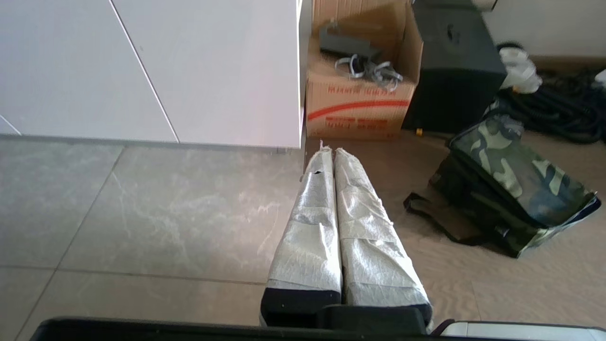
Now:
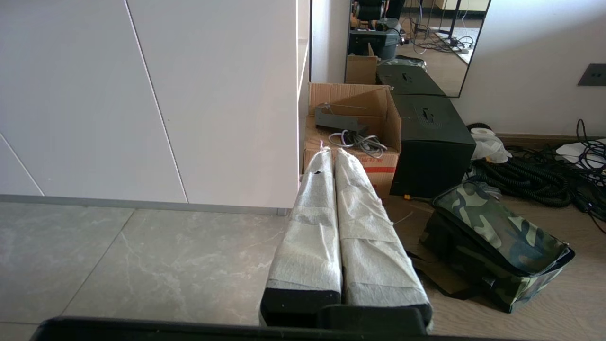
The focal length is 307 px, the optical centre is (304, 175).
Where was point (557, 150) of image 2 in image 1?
[597, 76]
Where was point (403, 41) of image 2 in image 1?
out of view
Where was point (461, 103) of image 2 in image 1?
[493, 17]
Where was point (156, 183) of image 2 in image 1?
[141, 122]
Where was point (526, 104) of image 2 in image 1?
[574, 18]
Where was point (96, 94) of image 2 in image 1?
[45, 15]
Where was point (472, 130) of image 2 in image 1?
[501, 51]
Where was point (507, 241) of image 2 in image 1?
[529, 189]
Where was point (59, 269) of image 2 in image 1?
[53, 212]
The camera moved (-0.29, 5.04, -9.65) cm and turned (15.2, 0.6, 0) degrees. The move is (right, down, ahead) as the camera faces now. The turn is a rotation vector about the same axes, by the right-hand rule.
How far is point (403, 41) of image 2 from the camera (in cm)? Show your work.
Match in image 1: out of view, so can't triangulate
Depth ≈ 119.4 cm
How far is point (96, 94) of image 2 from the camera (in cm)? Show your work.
Match in image 1: (45, 15)
Lens distortion: small
With the camera's turn undone = (45, 15) rotated by (-15.2, -0.6, 0) degrees = (64, 107)
Parallax in x = 64 - 96 = -32 px
Pixels from centre = 64 - 304 = -240 px
Depth = (focal length × move right - pixels from centre × move ahead) / parallax = (307 × (-0.29) - (-240) × (-9.65)) / (-32) = (-89.03 - 2316) / (-32) = -2405.03 / (-32) = 75.2 cm
